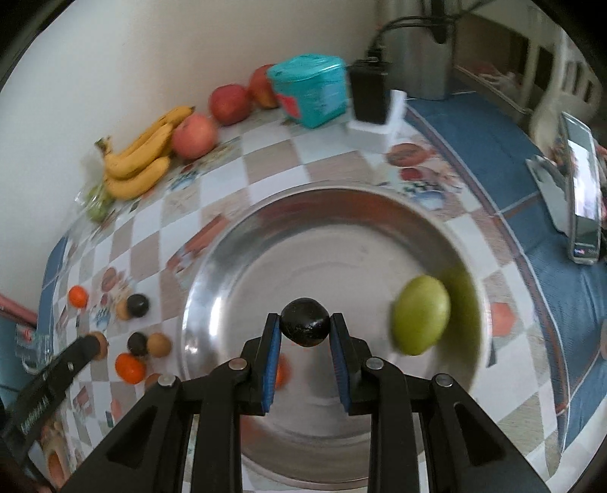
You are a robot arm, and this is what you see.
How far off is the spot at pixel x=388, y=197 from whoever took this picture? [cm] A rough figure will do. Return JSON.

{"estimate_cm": 17}

